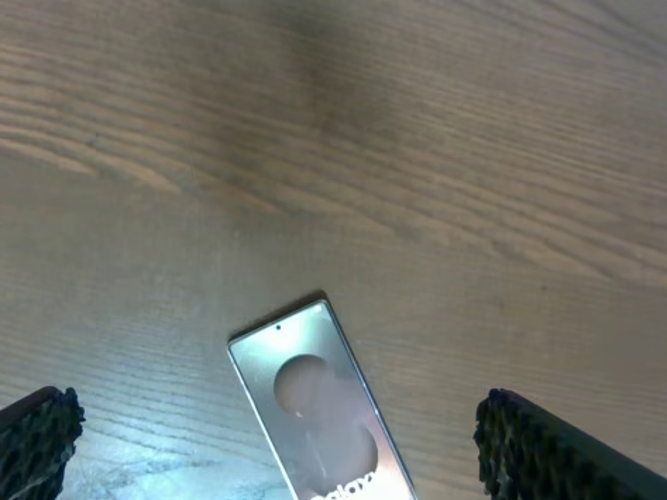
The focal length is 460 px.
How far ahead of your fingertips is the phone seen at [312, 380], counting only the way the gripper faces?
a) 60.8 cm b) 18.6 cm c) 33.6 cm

b

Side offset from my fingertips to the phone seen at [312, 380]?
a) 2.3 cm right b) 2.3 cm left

a

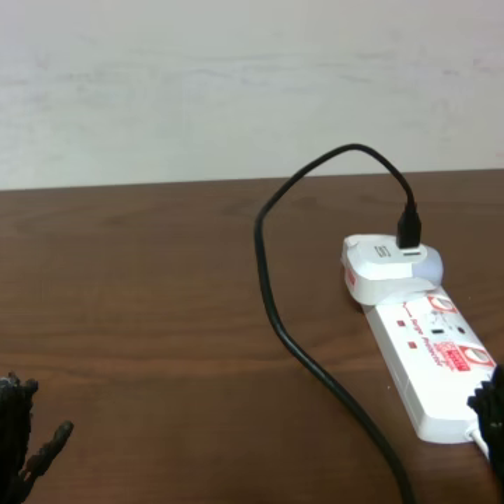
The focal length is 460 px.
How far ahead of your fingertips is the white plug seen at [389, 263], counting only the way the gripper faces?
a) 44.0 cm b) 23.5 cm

b

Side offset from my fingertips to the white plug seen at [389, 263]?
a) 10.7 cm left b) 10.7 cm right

b

